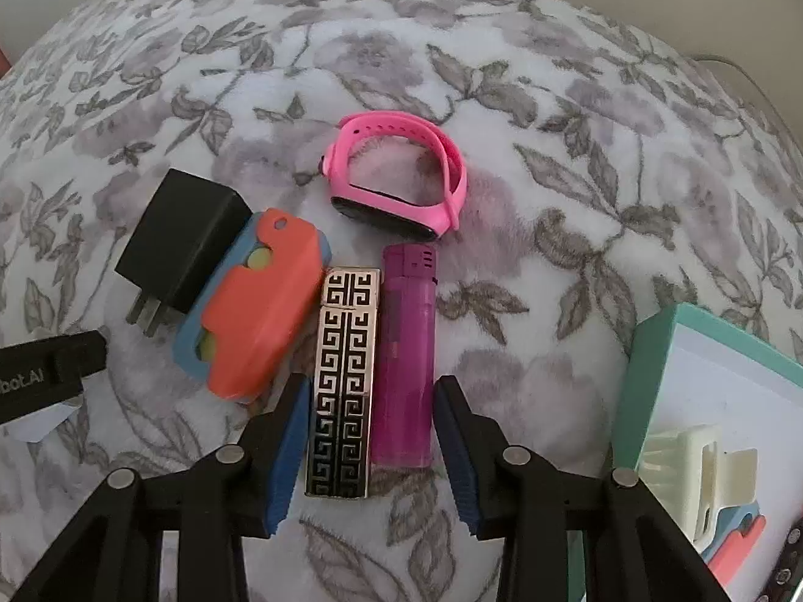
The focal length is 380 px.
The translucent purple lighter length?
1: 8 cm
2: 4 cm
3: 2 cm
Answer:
1
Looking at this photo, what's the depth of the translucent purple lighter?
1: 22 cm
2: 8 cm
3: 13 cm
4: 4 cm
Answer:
3
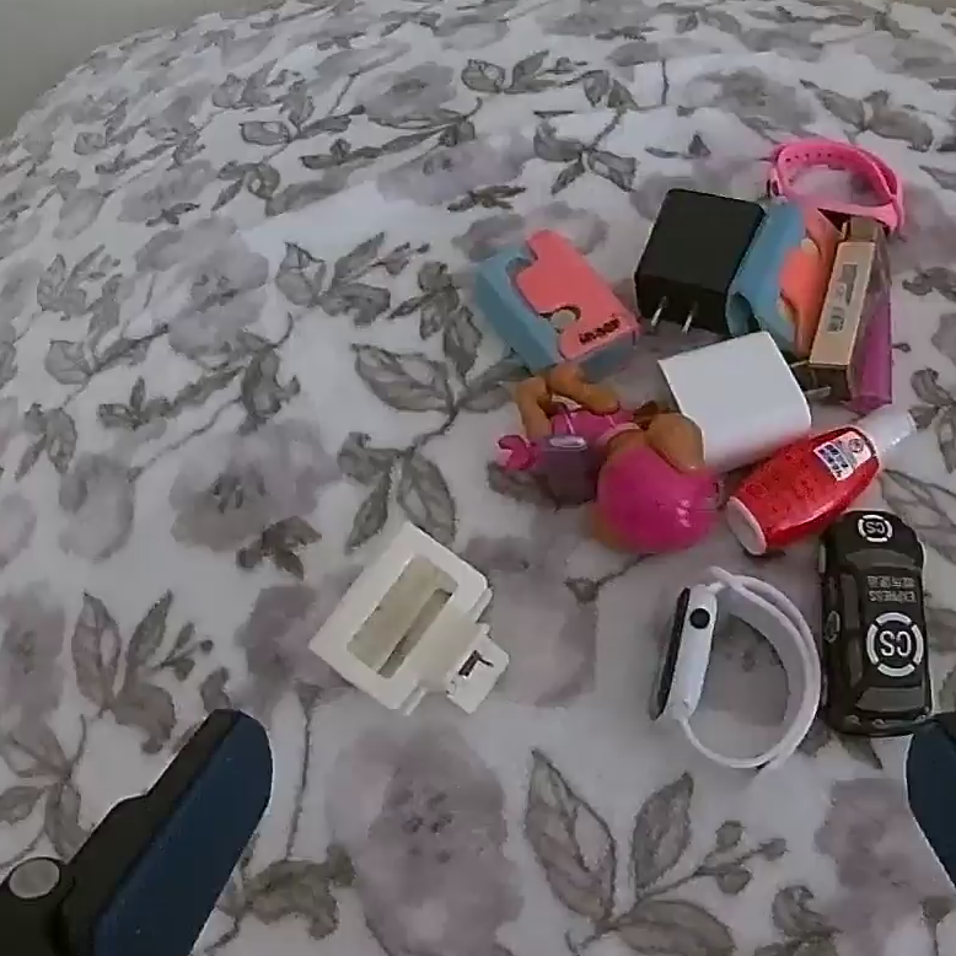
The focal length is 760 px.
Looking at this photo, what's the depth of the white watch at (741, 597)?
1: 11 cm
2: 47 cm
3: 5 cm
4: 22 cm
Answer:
4
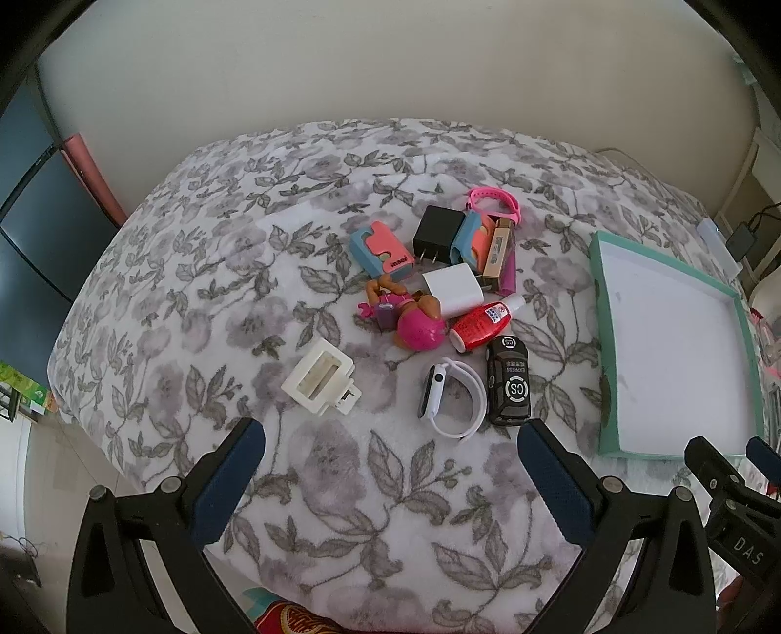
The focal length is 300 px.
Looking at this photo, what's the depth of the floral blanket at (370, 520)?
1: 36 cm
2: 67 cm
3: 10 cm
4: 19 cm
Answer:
4
